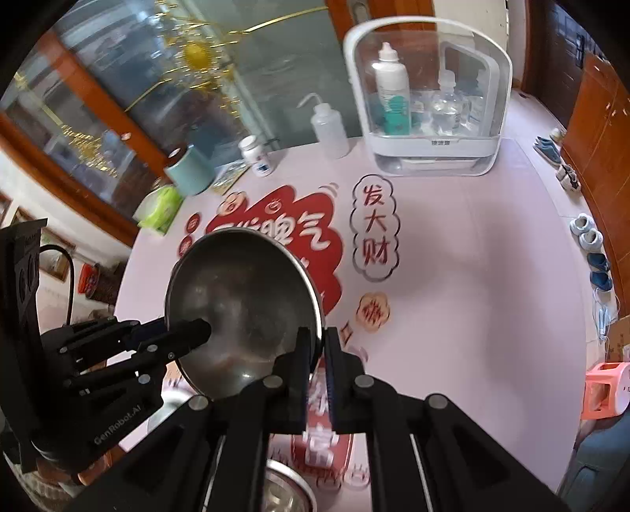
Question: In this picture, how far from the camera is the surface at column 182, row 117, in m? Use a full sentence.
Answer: Measured from the camera, the surface at column 182, row 117 is 0.482 metres away.

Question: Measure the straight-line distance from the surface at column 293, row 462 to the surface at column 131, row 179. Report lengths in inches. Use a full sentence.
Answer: The surface at column 293, row 462 and the surface at column 131, row 179 sit about 54.8 inches from each other.

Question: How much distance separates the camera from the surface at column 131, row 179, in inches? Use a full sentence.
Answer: The surface at column 131, row 179 is at a depth of 36.8 inches.

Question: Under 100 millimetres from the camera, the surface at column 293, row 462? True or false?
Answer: false

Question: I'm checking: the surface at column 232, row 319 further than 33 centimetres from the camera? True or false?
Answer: false

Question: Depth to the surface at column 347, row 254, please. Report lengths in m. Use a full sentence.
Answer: From where the picture was taken, the surface at column 347, row 254 is about 0.396 metres away.

